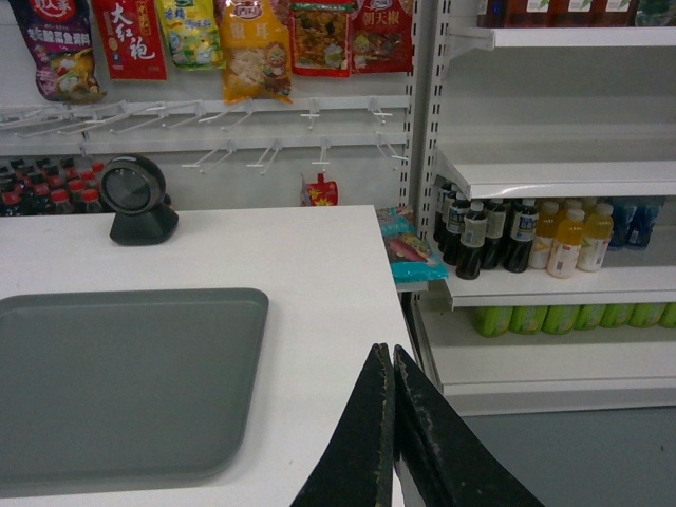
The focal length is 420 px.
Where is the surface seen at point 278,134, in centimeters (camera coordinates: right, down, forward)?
(-18.4, -34.5, 113.4)

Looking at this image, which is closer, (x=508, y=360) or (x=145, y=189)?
(x=145, y=189)

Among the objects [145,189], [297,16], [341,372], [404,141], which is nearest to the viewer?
[341,372]

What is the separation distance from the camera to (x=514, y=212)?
105.9 cm

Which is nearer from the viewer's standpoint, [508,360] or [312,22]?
[312,22]

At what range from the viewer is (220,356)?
0.442m

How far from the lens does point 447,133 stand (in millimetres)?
1179

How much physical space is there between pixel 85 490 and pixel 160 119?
0.980 metres

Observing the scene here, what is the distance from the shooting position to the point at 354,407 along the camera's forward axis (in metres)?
0.077

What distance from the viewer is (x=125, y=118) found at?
1.082m

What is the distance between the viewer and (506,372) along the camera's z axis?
45.65 inches

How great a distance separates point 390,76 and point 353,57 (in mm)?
114

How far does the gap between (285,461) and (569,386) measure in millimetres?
1037

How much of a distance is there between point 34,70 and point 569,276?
143.5 cm

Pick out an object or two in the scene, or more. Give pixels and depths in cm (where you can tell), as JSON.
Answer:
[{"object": "checkout", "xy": [318, 275], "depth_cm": 58.4}, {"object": "shelf", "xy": [549, 170]}, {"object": "silver tray", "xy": [117, 381], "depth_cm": 41.5}]

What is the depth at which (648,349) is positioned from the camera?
1.235 metres

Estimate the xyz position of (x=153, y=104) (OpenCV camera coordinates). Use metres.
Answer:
(-0.491, -0.404, 1.067)

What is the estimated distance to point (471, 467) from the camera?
0.065m
